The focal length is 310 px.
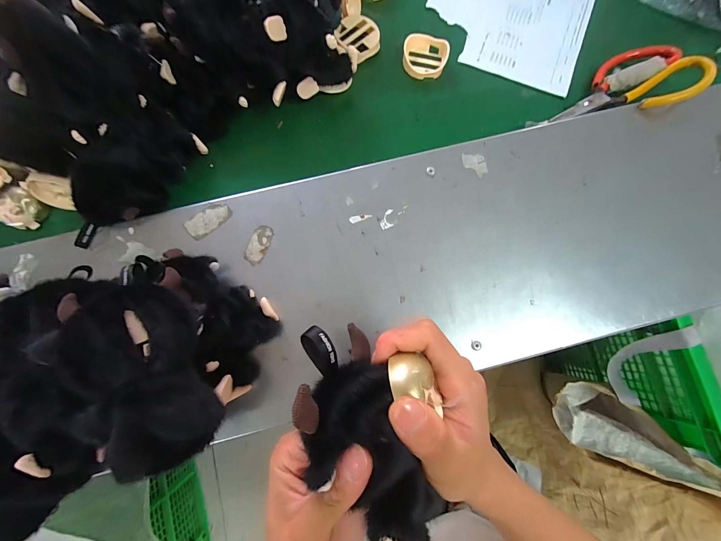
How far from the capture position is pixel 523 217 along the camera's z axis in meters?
0.333

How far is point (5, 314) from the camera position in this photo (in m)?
0.230

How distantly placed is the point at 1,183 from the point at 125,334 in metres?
0.296

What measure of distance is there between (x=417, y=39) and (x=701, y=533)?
2.654ft

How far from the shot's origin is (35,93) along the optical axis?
0.278 meters

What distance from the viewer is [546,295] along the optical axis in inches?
12.54

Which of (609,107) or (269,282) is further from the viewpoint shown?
(609,107)

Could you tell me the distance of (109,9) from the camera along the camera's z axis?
33.6 cm

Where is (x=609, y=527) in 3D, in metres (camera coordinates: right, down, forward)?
(0.420, 0.432, 0.526)

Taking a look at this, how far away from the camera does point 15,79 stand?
25.8cm

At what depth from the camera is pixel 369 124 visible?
395 mm

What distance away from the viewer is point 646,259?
32.6 cm

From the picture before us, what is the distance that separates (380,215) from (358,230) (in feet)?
0.098

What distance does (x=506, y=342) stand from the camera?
0.310m

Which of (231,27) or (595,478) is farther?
(595,478)

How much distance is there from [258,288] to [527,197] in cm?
30.3

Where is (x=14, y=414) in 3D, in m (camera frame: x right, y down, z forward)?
(-0.240, 0.100, 0.217)

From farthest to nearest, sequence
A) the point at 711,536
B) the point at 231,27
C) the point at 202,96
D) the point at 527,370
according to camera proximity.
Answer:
1. the point at 527,370
2. the point at 711,536
3. the point at 202,96
4. the point at 231,27

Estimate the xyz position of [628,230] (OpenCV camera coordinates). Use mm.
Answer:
(281, -42, 328)

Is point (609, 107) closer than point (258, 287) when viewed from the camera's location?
No

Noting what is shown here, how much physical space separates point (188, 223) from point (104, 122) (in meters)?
0.129

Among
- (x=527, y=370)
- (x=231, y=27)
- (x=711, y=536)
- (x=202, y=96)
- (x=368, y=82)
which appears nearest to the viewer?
(x=231, y=27)

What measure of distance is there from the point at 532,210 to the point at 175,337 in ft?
1.161
